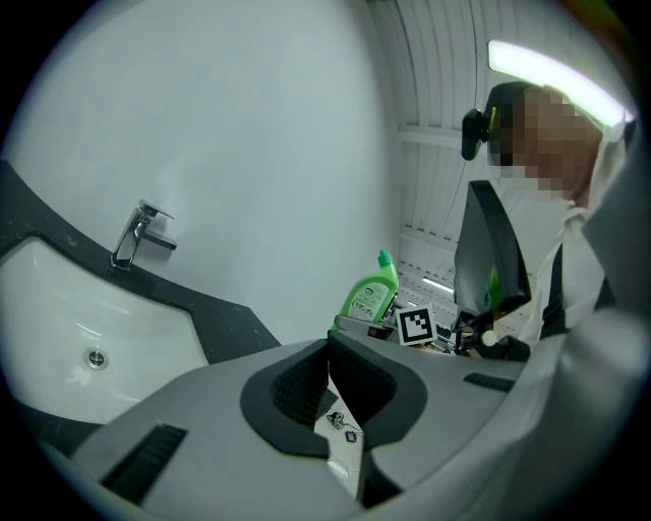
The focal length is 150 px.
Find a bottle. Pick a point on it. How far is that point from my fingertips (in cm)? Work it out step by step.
Where the fingertips would meet: pixel (337, 328), depth ≈ 11.0 cm
Bottle: pixel (370, 293), depth ≈ 32.3 cm
Forward = object depth - fingertip depth = 32.3 - 11.0 = 21.3 cm
Right of the fingertips ≈ 8.7 cm
Down from the fingertips ≈ 2.5 cm
Distance = √(forward² + right² + down²) = √(21.3² + 8.7² + 2.5²) = 23.1 cm
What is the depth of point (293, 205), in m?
0.64
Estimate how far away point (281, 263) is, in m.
0.71
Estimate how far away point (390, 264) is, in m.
0.34
